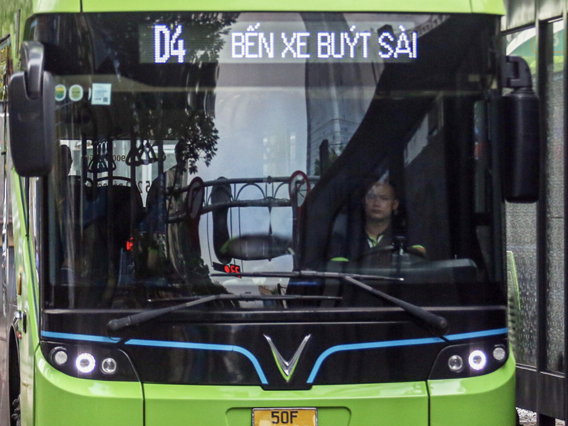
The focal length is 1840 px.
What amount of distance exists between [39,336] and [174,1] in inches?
72.8

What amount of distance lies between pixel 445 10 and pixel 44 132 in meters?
2.24

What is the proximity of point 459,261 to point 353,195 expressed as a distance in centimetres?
66

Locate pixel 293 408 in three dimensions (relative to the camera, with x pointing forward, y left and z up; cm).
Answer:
(922, -5, -98)

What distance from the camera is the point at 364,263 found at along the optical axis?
9356mm

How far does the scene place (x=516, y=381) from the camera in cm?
1097

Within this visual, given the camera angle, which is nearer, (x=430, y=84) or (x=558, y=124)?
(x=430, y=84)

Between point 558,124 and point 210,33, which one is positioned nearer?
point 210,33

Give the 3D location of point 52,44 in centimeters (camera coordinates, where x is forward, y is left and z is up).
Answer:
(924, 117, 85)

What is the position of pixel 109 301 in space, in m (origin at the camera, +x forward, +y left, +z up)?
(9.18, 0.87, -0.45)

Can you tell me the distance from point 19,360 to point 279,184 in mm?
1805

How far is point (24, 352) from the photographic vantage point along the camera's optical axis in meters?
9.61

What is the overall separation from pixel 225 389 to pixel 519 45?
436 centimetres

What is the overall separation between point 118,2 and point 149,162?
0.84 m

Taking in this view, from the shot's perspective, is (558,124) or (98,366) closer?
(98,366)

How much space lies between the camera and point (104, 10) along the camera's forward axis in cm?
930

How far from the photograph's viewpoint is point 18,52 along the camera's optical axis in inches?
383

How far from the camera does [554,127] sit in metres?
11.8

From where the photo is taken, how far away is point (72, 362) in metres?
9.17

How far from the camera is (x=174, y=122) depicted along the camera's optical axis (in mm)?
9245

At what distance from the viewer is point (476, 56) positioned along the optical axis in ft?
31.5
